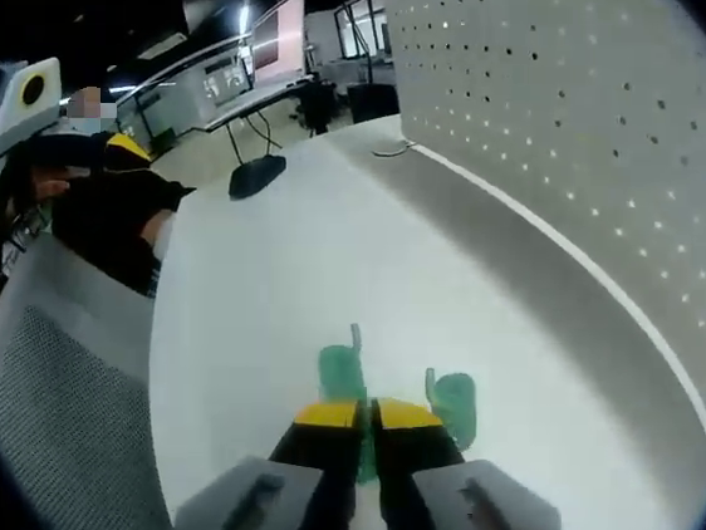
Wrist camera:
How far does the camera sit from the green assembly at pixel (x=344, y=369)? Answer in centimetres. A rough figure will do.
15 centimeters
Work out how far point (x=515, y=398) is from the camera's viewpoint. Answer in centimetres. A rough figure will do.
12 centimeters
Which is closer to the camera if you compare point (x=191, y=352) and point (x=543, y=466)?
point (x=543, y=466)
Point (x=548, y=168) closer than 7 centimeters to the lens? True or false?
false
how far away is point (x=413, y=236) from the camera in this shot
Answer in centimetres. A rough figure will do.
22 centimeters
